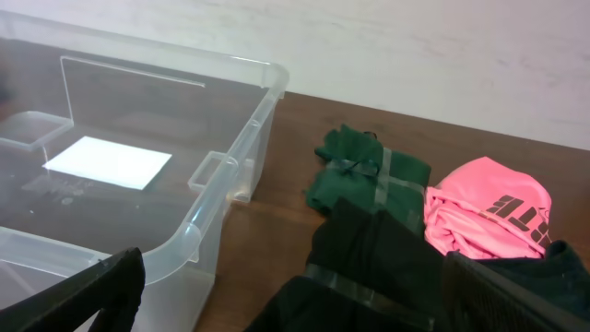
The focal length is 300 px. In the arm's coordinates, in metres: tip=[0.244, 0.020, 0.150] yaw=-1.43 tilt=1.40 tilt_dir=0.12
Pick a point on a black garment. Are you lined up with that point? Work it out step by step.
Black garment: at (370, 267)
Going straight down, the gripper lands: below the image
Gap right in the image ≈ 0.071 m
Gap up in the image ≈ 0.090 m
Image right, in the arm's axes = (cos(yaw), sin(yaw)) = (cos(-1.43), sin(-1.43)) = (0.140, -0.990)
Image up, in the arm's axes = (-sin(yaw), cos(yaw)) = (0.990, 0.140)
Move = gap right × image right + gap up × image up = 0.071 × (0.140, -0.990) + 0.090 × (0.990, 0.140) = (0.099, -0.058) m
Target = tip + move = (0.244, 0.020) + (0.099, -0.058) = (0.343, -0.038) m
Length of the move = √(0.099² + (-0.058)²) = 0.115 m
Lined up (within 0.02 m)? 0.115 ≥ 0.02, so no
